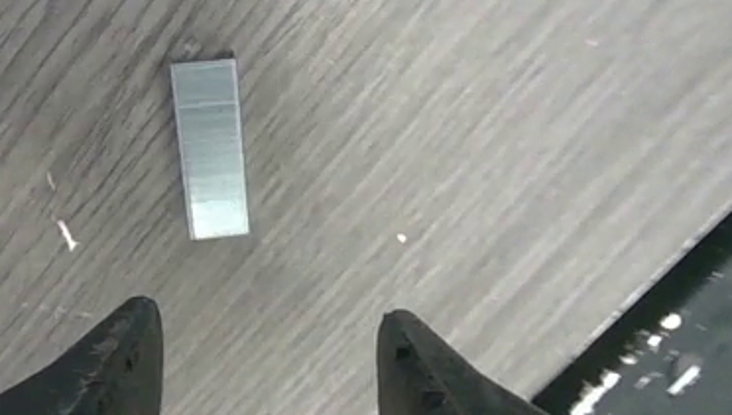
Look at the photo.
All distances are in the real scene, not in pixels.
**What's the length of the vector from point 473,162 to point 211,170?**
About 5.7 centimeters.

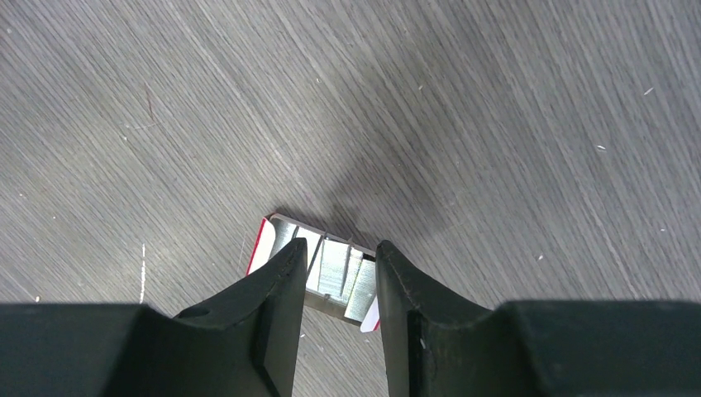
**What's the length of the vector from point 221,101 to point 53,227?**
About 13.1 centimeters.

